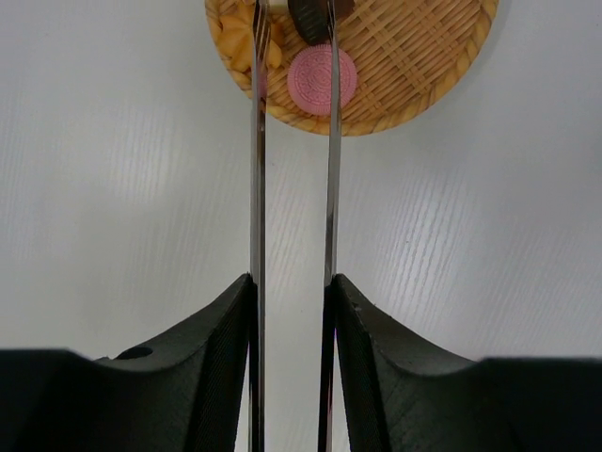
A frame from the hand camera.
- sideways offset of the food at 235,40 from fingertips: 3.6 cm left
- fingertip distance (the pink cookie): 14.1 cm
- the food at 235,40 along-axis offset from the fingertips: 15.2 cm
